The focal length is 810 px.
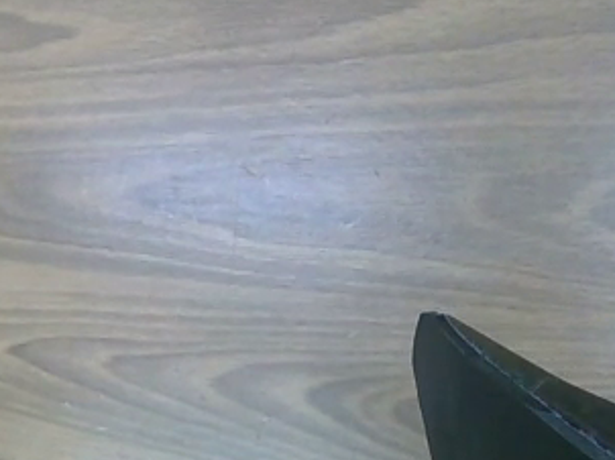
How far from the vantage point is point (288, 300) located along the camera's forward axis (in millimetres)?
280

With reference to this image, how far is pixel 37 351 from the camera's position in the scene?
0.310m

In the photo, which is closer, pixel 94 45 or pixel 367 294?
pixel 367 294

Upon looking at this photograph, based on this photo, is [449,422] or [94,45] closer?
[449,422]

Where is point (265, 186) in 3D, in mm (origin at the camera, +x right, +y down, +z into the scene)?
(-15, -15, 285)

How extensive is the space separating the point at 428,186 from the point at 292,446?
0.099 m

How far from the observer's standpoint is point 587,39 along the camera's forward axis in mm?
257

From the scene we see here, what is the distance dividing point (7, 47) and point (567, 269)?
23.1 cm

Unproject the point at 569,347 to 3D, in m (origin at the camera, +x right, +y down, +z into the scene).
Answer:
(0.078, 0.035, 0.253)

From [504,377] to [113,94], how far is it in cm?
23.0

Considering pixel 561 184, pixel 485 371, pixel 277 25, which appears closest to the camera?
pixel 485 371

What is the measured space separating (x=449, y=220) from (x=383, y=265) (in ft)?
0.084

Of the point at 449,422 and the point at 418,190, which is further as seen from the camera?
the point at 418,190

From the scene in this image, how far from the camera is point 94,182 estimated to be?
1.005 feet

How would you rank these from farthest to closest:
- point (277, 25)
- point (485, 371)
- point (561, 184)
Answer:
point (277, 25), point (561, 184), point (485, 371)

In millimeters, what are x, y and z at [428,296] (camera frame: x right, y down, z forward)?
(38, 21, 267)

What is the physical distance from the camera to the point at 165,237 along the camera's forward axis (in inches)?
11.64

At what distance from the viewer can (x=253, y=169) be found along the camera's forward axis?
28.7 cm

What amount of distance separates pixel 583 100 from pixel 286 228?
102 millimetres

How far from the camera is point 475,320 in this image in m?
0.262

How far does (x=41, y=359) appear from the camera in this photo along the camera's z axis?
30.9 centimetres

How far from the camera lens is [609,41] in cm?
25.5

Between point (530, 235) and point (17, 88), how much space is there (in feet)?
0.676
